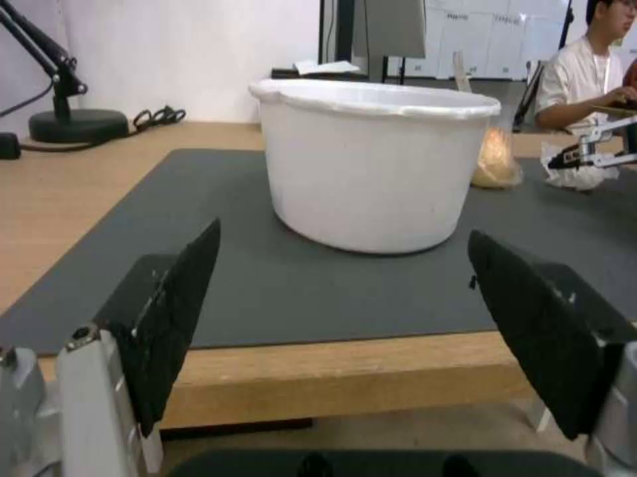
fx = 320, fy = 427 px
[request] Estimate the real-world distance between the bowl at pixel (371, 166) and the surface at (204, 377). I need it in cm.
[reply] Approximately 15.8 centimetres
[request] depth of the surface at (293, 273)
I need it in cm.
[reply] Approximately 25.5 centimetres
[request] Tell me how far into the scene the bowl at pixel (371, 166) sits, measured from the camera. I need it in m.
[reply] Approximately 0.244 metres
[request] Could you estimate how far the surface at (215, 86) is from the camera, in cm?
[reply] Approximately 74.7 centimetres
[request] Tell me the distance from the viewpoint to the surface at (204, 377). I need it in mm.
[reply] Approximately 177 millimetres
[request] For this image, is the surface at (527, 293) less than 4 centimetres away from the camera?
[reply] No
